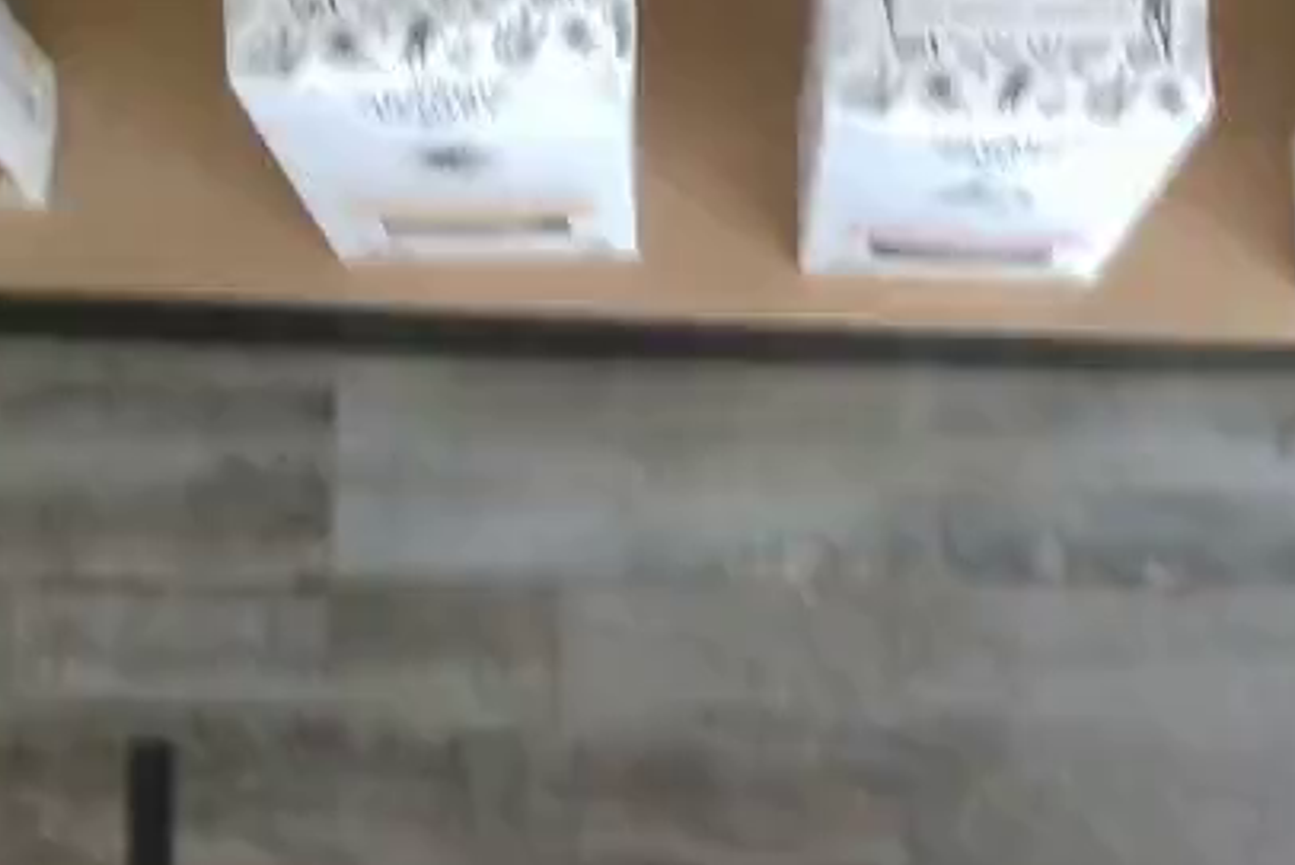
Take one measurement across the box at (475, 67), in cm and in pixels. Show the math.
Physical span ≈ 12.2 cm
Edge pixels: (231, 73), (632, 64)
Apparent span = √((632 - 231)² + (73 - 64)²) = 401 px
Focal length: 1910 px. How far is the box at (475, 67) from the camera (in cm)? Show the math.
Depth = focal length · physical span / apparent span = 1910 · 12.2 / 401 = 58.1 cm
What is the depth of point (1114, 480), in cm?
84.0
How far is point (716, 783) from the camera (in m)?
0.814
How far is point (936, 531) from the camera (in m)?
0.834
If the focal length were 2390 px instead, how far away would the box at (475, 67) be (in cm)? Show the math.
Depth = focal length · physical span / apparent span = 2390 · 12.2 / 401 = 72.7 cm
